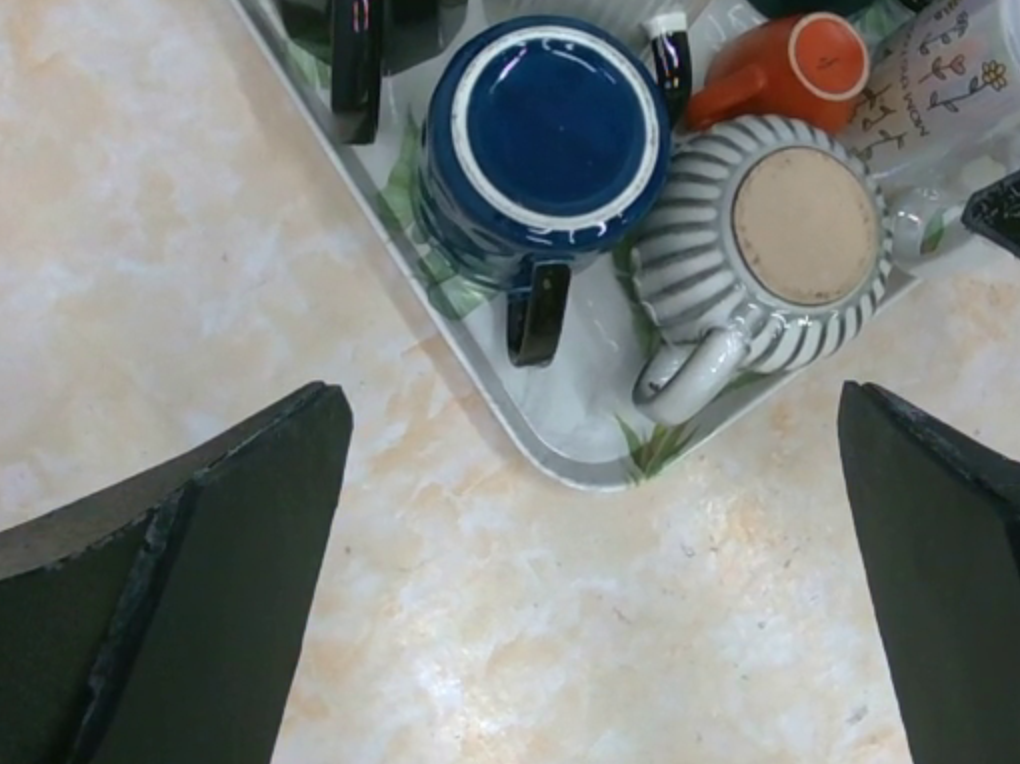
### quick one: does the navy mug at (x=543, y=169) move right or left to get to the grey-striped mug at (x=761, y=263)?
right

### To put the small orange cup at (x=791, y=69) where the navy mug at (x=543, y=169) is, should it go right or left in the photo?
left

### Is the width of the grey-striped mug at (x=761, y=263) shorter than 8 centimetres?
no

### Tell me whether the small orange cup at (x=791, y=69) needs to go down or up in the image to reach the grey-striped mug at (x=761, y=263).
down

